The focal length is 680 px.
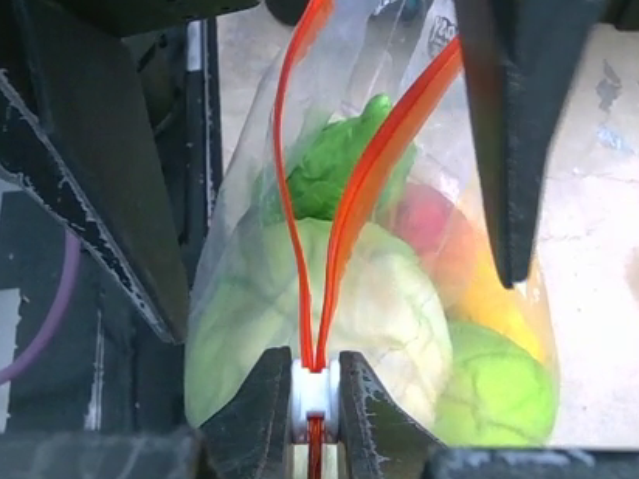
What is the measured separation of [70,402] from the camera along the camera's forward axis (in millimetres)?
371

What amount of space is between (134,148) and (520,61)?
0.089 metres

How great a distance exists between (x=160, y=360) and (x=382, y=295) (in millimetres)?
206

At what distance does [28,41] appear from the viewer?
0.116 m

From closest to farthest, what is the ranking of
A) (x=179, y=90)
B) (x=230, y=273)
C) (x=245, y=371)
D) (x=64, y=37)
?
1. (x=64, y=37)
2. (x=245, y=371)
3. (x=230, y=273)
4. (x=179, y=90)

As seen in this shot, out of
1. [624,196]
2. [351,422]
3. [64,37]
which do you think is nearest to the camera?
[351,422]

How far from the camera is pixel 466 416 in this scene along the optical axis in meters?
0.239

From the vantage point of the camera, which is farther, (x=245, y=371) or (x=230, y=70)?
(x=230, y=70)

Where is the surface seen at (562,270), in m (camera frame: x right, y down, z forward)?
(0.141, 0.018, 0.390)

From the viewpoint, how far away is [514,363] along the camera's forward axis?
252mm

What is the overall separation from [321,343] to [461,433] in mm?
123

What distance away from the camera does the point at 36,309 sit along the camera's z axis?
39.3 cm

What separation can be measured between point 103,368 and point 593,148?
0.323 meters

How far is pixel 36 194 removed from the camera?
0.131m

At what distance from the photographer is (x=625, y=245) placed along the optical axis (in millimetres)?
393

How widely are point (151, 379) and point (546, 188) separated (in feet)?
0.850

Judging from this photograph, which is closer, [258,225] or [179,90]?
[258,225]

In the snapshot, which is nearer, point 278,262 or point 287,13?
point 278,262

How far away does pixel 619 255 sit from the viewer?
39.2 centimetres

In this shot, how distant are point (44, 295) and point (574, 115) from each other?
34.8 centimetres

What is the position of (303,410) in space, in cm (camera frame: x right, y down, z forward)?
(-0.3, 3.0, 12.2)

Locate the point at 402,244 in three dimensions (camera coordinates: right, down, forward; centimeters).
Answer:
(2.9, 0.1, 23.6)

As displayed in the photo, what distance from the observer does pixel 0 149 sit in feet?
0.400
